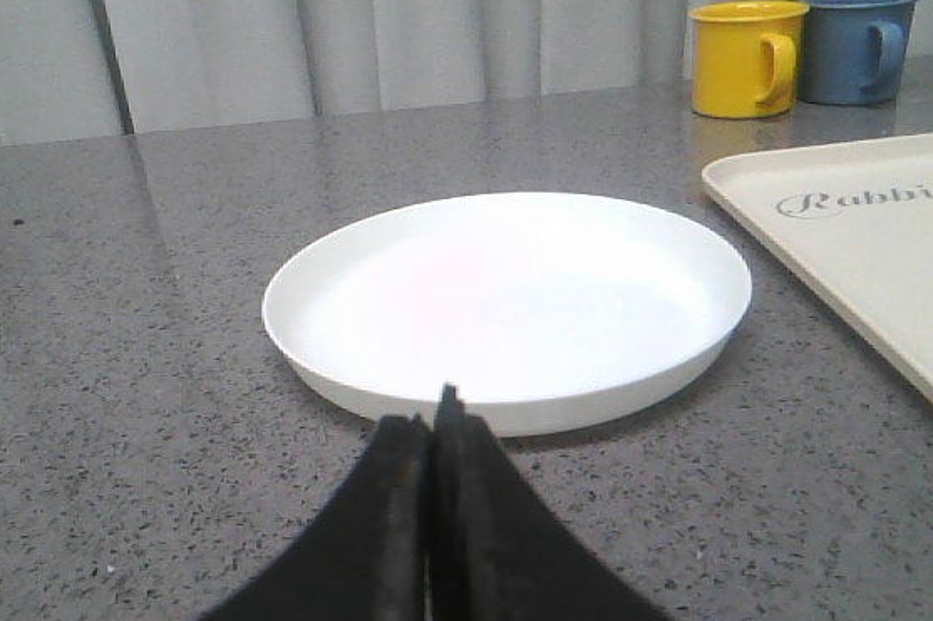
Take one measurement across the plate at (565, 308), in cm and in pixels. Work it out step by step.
Real span ≈ 17.1 cm
Opposite edges: (263, 314), (741, 314)
Span in pixels = 741 - 263 = 478 px
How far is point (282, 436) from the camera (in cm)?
27.0
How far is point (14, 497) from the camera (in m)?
0.254
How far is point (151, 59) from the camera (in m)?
0.668
